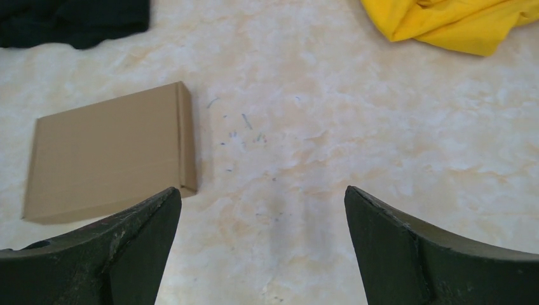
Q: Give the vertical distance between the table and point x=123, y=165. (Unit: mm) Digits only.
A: 32
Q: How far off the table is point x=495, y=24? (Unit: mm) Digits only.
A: 46
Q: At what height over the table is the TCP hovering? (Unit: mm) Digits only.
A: 145
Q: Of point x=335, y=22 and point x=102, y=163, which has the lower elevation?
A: point x=335, y=22
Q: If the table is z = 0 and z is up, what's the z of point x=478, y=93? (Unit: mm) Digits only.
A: 0
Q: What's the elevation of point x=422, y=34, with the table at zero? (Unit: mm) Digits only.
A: 17
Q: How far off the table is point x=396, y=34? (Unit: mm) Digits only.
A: 24
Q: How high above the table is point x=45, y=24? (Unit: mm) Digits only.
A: 20
